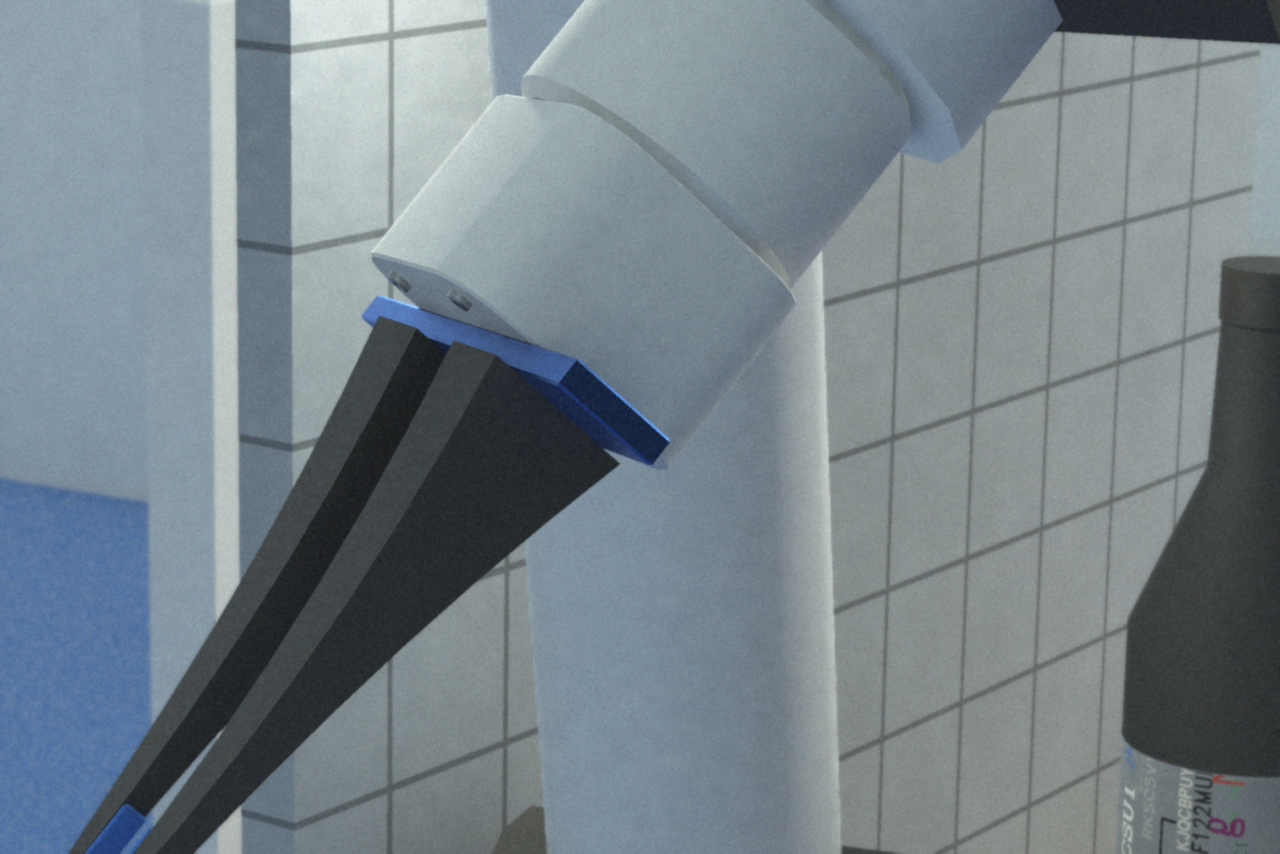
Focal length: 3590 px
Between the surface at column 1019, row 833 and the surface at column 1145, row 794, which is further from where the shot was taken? The surface at column 1019, row 833
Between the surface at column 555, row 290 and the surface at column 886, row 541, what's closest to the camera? The surface at column 555, row 290
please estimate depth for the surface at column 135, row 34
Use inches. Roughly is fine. 212 inches
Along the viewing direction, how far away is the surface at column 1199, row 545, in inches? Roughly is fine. 43 inches
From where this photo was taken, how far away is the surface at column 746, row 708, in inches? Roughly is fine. 38 inches
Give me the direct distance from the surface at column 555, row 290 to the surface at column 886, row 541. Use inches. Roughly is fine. 25 inches
